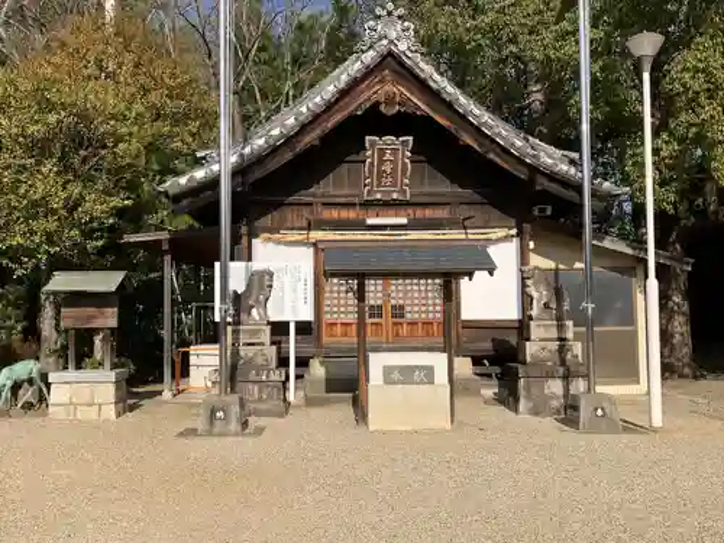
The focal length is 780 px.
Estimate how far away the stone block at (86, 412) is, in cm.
1171.1
